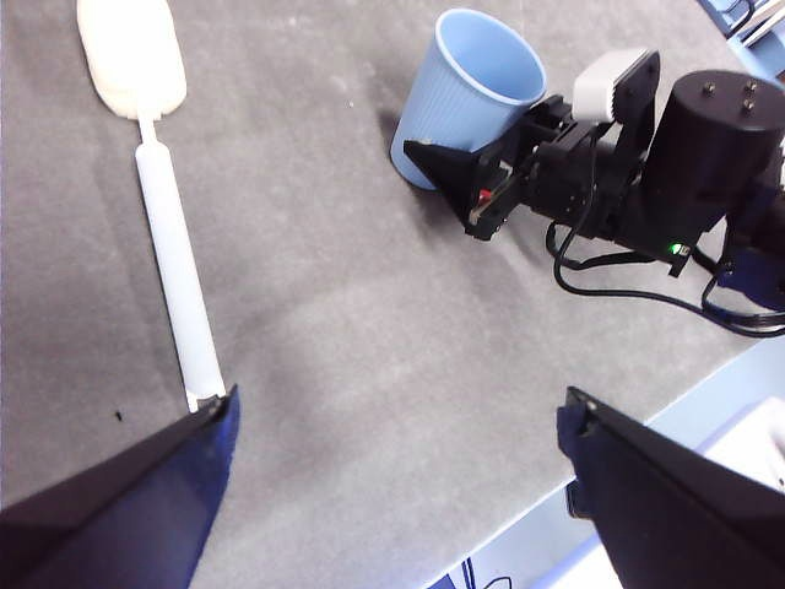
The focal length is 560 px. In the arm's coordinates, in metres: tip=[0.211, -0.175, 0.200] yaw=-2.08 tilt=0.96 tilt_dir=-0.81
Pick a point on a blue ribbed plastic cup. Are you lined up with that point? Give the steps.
Blue ribbed plastic cup: pixel (456, 91)
Spot straight below the gripper: (253, 528)
Error right in the image ≈ 0.072 m
Error up in the image ≈ 0.240 m
Image right, in the arm's axes = (cos(yaw), sin(yaw)) = (cos(-2.08), sin(-2.08)) = (-0.487, -0.873)
Image up, in the arm's axes = (-sin(yaw), cos(yaw)) = (0.873, -0.487)
Move = error right × image right + error up × image up = 0.072 × (-0.487, -0.873) + 0.240 × (0.873, -0.487) = (0.174, -0.180) m
New position = tip + move = (0.211, -0.175) + (0.174, -0.180) = (0.385, -0.355) m
Distance to move = √(0.174² + (-0.180)²) = 0.250 m
Lined up (within 0.02 m)? 0.250 ≥ 0.02, so no
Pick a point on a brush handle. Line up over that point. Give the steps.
Brush handle: pixel (191, 331)
Spot straight below the gripper: (253, 528)
Error right in the image ≈ -0.048 m
Error up in the image ≈ 0.092 m
Image right, in the arm's axes = (cos(yaw), sin(yaw)) = (cos(-2.08), sin(-2.08)) = (-0.487, -0.873)
Image up, in the arm's axes = (-sin(yaw), cos(yaw)) = (0.873, -0.487)
Move = error right × image right + error up × image up = -0.048 × (-0.487, -0.873) + 0.092 × (0.873, -0.487) = (0.104, -0.003) m
New position = tip + move = (0.211, -0.175) + (0.104, -0.003) = (0.315, -0.178) m
Distance to move = √(0.104² + (-0.003)²) = 0.104 m
Lined up to begin with (within 0.02 m)? 0.104 ≥ 0.02, so no
